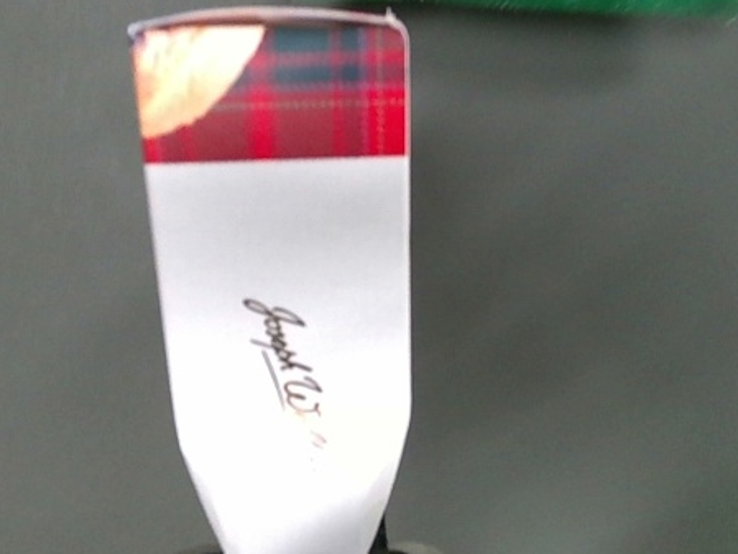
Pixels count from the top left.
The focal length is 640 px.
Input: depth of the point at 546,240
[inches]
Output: 11.6 in.
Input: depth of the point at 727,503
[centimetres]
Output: 33.5 cm.
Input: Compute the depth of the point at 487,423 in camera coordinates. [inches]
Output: 12.3 in.
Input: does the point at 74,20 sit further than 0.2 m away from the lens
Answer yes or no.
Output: Yes.
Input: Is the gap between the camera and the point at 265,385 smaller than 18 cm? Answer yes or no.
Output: Yes.
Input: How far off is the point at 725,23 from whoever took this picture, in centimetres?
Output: 28.0 cm.
